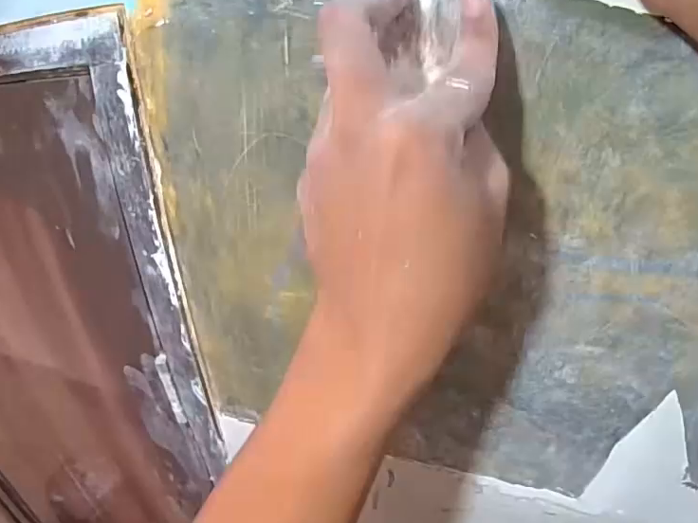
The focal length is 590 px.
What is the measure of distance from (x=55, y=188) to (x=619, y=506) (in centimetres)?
50.9

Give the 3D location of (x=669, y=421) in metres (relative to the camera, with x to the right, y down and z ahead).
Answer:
(0.203, 0.094, 0.319)

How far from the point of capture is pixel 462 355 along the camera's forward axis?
35.4 centimetres

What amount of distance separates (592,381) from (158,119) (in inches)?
12.06

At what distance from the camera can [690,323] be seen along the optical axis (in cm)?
27.8

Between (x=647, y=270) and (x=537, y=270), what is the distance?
0.195 feet

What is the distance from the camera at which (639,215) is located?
0.850 ft

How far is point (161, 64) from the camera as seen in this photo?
12.12 inches

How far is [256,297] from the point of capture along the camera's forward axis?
39.2cm

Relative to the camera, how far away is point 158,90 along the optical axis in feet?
1.047

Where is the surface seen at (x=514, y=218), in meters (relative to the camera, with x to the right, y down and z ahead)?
(0.083, -0.024, 0.290)

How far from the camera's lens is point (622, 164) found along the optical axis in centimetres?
25.0

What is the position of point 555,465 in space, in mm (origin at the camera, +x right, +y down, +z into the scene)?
(149, 144, 382)

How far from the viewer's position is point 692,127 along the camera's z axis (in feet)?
0.742

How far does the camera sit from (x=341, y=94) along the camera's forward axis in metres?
0.208
